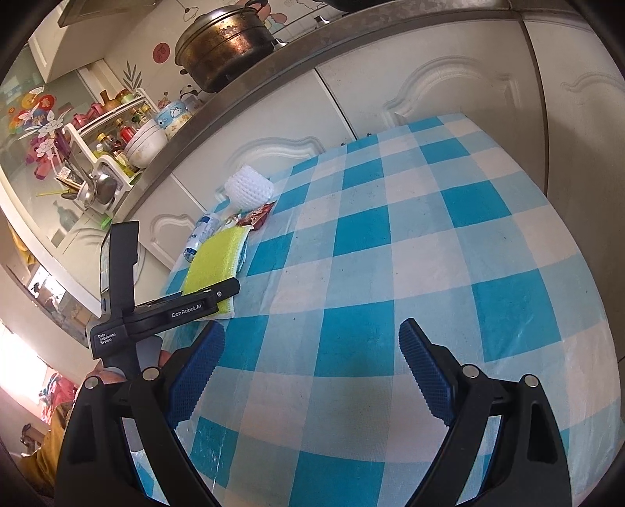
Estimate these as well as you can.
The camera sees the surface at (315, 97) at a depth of 13.6in.
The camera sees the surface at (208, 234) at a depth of 15.0in.
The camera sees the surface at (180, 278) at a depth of 15.2in.
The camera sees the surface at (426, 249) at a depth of 6.9in.
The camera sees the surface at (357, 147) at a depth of 14.4in.
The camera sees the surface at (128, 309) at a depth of 6.0in.
